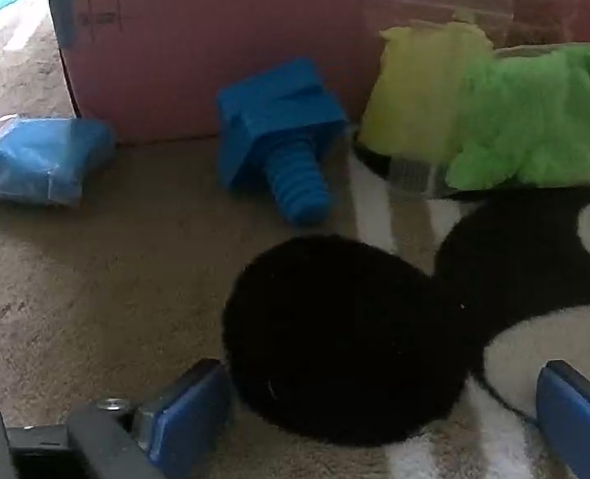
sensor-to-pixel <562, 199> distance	7.6 inches.
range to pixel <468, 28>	7.2 inches.
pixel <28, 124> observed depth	8.0 inches.
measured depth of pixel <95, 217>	7.5 inches.
